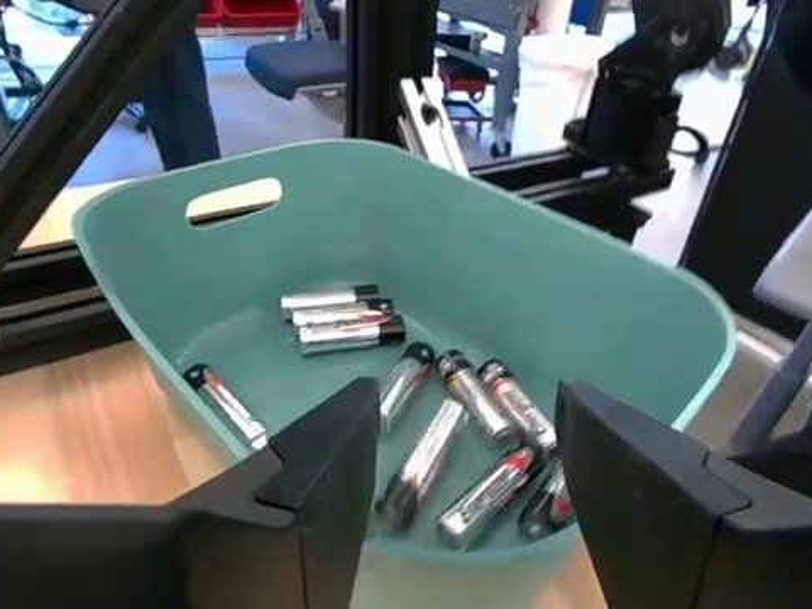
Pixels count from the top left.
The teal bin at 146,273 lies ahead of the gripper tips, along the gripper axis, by 11 centimeters.
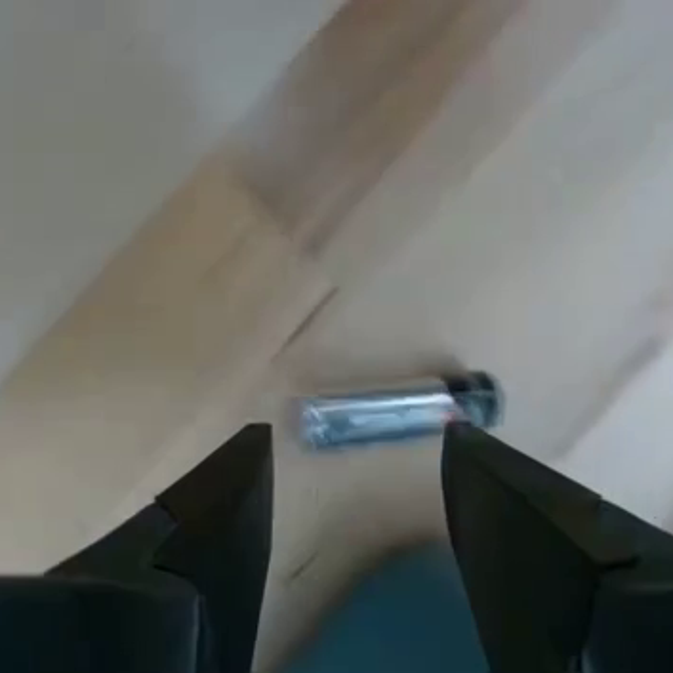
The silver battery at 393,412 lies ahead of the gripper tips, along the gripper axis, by 3 centimeters.
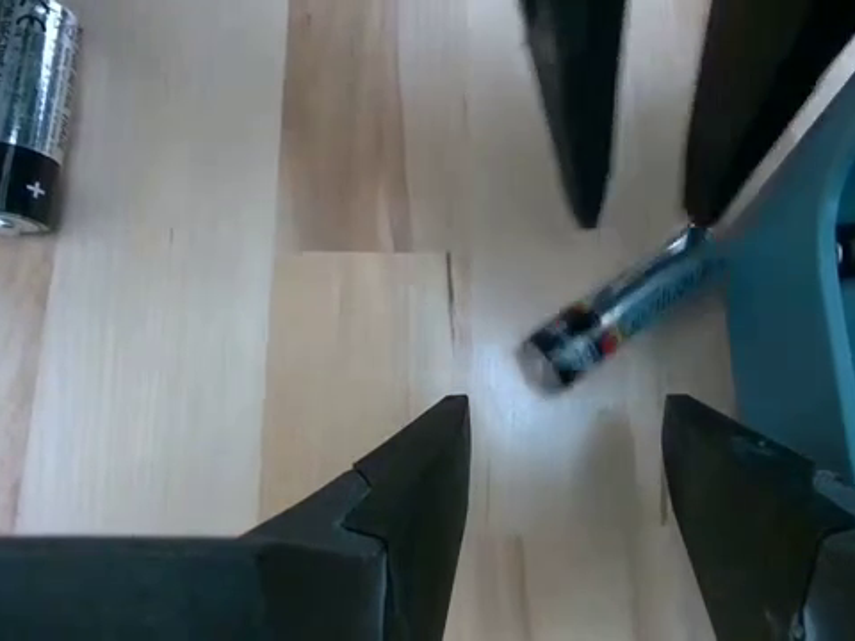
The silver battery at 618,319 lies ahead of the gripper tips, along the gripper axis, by 2 centimeters.
